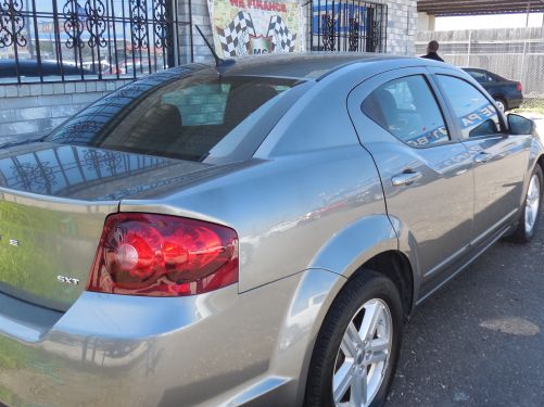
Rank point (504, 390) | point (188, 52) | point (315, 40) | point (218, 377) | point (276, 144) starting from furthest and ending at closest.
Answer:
point (315, 40)
point (188, 52)
point (504, 390)
point (276, 144)
point (218, 377)

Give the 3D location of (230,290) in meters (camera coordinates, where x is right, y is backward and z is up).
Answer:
(-0.13, -1.86, -0.28)

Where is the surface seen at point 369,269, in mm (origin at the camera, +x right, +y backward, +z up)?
(436, -2587, -295)

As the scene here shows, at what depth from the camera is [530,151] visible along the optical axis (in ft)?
15.1

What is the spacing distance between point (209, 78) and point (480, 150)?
1.79 meters

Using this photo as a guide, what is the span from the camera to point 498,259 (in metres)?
4.72

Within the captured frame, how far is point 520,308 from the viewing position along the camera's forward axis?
3.83 m

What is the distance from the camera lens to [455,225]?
3294 mm

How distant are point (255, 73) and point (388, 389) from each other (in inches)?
65.4

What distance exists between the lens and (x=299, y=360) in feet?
6.94

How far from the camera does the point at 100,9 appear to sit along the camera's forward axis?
18.5 feet

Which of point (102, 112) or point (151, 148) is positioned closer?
point (151, 148)

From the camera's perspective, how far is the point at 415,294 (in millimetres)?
2957

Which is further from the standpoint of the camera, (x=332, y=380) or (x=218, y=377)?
(x=332, y=380)

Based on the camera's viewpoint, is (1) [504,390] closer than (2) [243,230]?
No

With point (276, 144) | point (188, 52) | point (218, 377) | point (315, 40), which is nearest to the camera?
point (218, 377)

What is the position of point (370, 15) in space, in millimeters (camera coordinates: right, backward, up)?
(1743, -10150, 3314)

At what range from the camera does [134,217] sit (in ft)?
5.93

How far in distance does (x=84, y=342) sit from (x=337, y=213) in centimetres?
106

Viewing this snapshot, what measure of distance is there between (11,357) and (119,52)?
4570 millimetres

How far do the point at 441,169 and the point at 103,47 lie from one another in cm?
396

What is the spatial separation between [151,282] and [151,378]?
11.1 inches

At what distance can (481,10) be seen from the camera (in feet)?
76.5
